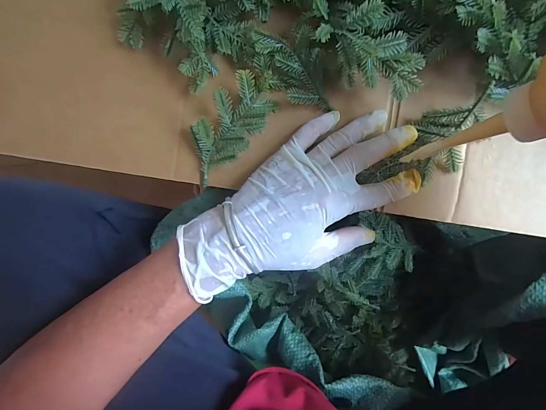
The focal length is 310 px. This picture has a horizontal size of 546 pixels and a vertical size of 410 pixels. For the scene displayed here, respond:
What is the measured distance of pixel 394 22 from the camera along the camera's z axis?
0.23m

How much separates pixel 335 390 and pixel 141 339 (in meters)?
0.22

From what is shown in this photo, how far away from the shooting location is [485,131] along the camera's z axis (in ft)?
0.60

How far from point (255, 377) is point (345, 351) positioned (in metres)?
0.17

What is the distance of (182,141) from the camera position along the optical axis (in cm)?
29.2

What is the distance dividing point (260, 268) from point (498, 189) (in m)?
0.21

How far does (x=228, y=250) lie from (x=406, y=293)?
35.9cm

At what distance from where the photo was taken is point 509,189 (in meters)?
0.25

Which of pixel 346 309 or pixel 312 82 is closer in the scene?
pixel 312 82

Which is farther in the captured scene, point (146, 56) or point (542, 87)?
point (146, 56)

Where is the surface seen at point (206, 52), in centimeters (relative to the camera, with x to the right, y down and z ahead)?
(-5.7, -13.2, 27.4)

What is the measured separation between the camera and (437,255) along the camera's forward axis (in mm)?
433

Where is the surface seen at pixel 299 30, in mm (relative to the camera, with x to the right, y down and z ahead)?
(21, -137, 244)

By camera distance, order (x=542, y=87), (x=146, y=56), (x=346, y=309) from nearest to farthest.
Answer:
(x=542, y=87) < (x=146, y=56) < (x=346, y=309)

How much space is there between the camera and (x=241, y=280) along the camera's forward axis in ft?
1.33

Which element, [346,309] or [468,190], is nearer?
[468,190]

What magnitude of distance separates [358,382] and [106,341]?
0.26 metres

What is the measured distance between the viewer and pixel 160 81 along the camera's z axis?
0.29 meters

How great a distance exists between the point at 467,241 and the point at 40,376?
1.406 ft

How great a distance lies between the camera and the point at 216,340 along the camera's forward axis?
375 mm

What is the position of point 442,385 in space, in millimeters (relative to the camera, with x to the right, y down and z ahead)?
(260, 275, 462)

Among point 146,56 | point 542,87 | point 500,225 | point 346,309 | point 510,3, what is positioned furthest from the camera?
point 346,309

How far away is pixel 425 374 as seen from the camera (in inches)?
18.24
